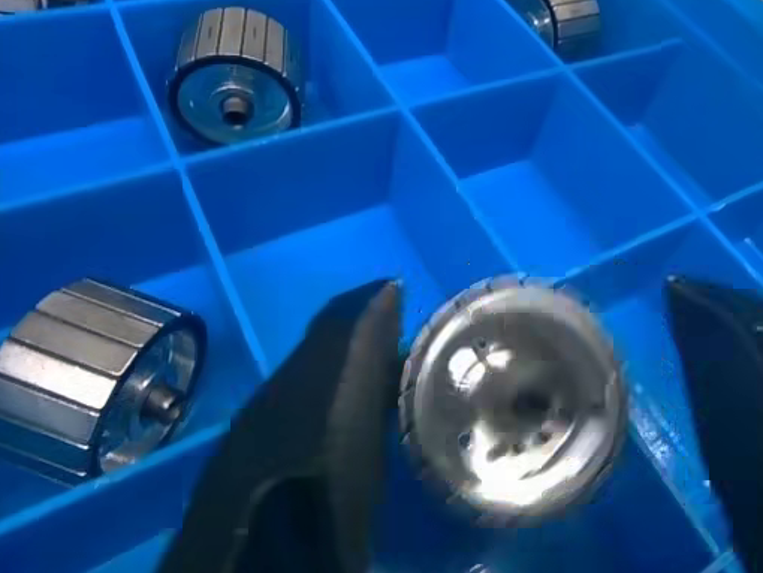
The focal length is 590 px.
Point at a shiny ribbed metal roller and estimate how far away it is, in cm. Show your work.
Position in the image: (96, 368)
Edges: (54, 477), (124, 290)
Size in the image = √((124 − 54)² + (477 − 290)²) = 200 px
True size ≈ 3.3 cm
Depth = focal length × true size / size in the image = 590 × 3.3 / 200 = 9.7 cm
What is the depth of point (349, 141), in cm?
14.5
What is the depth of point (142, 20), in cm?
15.1
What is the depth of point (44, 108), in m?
0.151
